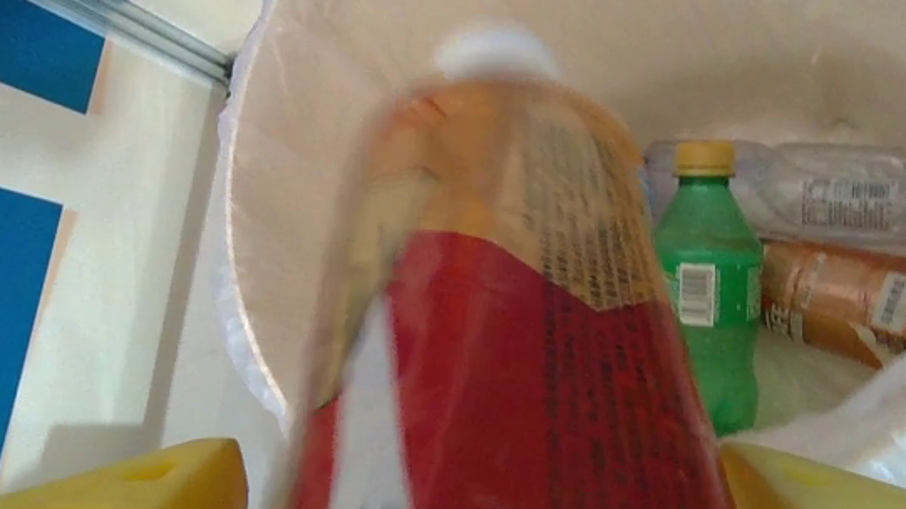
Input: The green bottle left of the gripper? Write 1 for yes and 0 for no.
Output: 0
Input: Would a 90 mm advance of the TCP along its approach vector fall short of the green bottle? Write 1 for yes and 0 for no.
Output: 1
